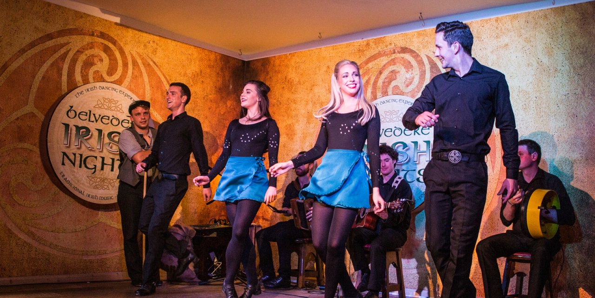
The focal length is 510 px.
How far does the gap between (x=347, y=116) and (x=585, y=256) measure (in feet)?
10.2

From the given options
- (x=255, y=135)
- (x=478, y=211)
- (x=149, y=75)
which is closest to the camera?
(x=478, y=211)

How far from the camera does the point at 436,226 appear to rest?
3037 mm

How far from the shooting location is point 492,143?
5.67 metres

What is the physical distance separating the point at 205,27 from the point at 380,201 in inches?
175

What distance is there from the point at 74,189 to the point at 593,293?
18.2ft

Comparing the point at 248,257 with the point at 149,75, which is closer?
the point at 248,257

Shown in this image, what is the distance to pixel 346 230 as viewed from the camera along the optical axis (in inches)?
127

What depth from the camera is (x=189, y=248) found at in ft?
19.8

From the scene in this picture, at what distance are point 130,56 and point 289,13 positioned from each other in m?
2.12

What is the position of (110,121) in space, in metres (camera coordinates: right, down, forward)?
(-2.30, -0.33, 6.30)

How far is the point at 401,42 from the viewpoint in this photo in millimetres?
6414

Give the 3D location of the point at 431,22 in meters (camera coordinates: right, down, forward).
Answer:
(1.62, -1.52, 6.18)

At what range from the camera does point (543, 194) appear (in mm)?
4320

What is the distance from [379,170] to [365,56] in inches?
142

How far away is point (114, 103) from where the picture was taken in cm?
636

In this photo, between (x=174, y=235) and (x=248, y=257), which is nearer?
(x=248, y=257)

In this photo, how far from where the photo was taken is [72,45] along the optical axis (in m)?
6.01

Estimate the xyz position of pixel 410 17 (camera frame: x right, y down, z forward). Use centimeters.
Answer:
(136, -158, 620)

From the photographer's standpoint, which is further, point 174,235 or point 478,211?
point 174,235

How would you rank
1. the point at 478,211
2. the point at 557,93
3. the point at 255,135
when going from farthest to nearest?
the point at 557,93
the point at 255,135
the point at 478,211

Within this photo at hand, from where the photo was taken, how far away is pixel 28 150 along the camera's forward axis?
5605mm

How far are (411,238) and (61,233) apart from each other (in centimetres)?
400
